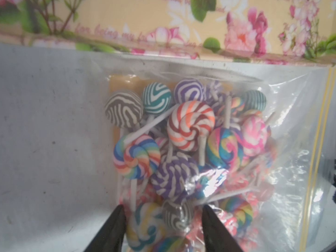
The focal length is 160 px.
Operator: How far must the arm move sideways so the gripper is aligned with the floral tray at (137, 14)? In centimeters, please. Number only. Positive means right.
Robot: -0.7
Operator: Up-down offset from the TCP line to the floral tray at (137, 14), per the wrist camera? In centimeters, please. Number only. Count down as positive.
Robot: -9.7
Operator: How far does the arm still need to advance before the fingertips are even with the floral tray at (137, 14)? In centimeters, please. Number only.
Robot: 3.7
